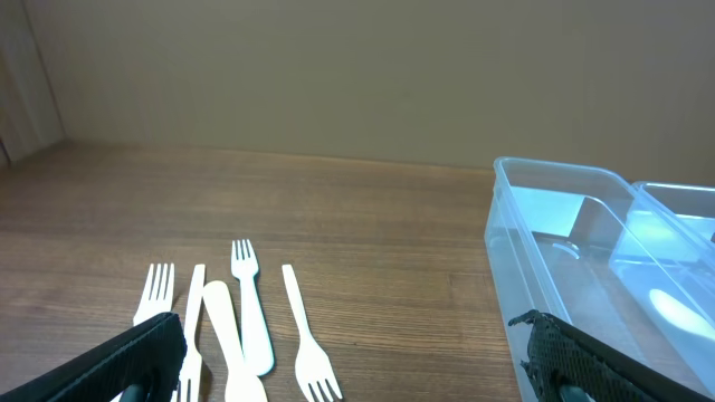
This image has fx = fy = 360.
Input: If we only count the gripper's forward direction, how far is the white handle at 254,331 from the fingertips? In m, please.
Output: 0.146 m
Input: how far should the hand go to the side and up or down to be in front of the fork at 314,369
In m, please.
Output: Left 0.032 m, then down 0.158 m
Input: Determine the axial distance between the fingertips and the fork at 314,369. In m, please.
Output: 0.116 m
Input: How far do I need to slide sideways to line up with the white handle at 254,331? In m, please.
Output: Left 0.084 m
Input: What's the distance from the claw tips to the container at 592,255? In m, please.
Output: 0.420 m
